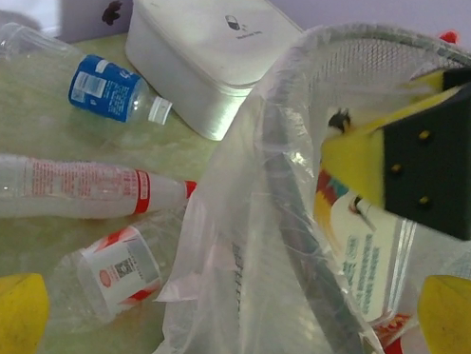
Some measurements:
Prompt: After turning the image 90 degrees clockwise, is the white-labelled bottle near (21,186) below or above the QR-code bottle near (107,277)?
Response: Above.

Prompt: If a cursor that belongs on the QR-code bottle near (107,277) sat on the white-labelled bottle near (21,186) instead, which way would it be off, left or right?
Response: Left.

